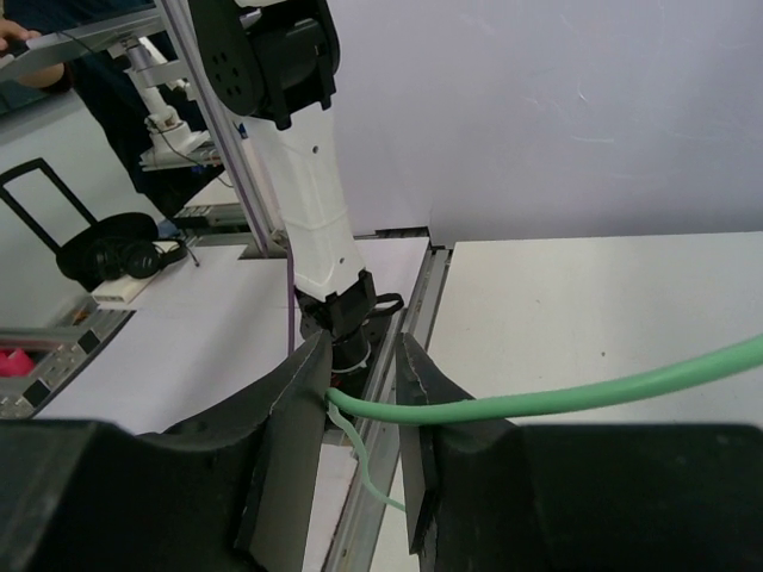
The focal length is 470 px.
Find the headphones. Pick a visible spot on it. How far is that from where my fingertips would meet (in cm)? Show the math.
Where the fingertips would meet: at (362, 345), depth ≈ 14.9 cm
Headphones: at (115, 256), depth ≈ 84.1 cm
Forward = object depth - fingertip depth = 84.1 - 14.9 = 69.2 cm
Right of the fingertips ≈ -47.8 cm
Down from the fingertips ≈ -8.2 cm
Straight-line distance = sqrt(forward^2 + right^2 + down^2) = sqrt(69.2^2 + (-47.8)^2 + (-8.2)^2) = 84.5 cm
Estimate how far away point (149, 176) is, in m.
1.411
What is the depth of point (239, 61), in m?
0.329
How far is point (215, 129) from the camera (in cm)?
74.9
